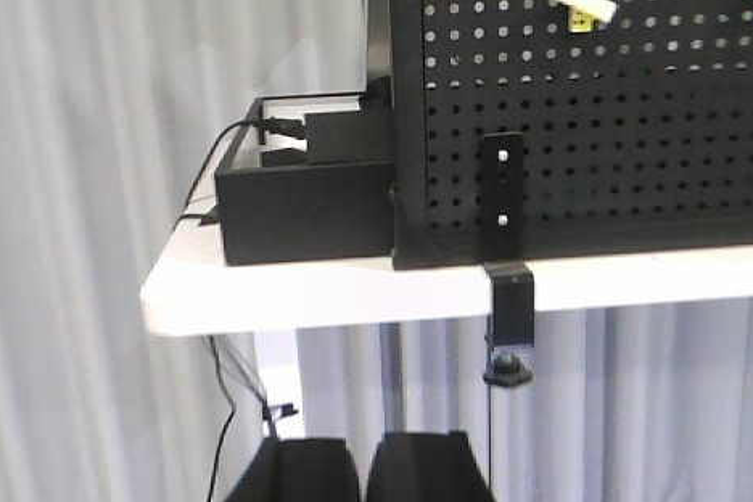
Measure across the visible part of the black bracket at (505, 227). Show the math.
True span ≈ 18.2 cm
Opposite edges: (503, 134), (510, 385)
Span in pixels = √((510 - 503)² + (385 - 134)²) = 251 px
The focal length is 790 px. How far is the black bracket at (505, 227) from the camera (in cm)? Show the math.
Depth = focal length × true span / span in pixels = 790 × 18.2 / 251 = 57.3 cm
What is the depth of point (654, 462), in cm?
147.7
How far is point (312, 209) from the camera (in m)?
0.589
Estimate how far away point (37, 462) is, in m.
1.432
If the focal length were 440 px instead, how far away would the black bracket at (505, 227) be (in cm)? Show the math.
Depth = focal length × true span / span in pixels = 440 × 18.2 / 251 = 31.9 cm
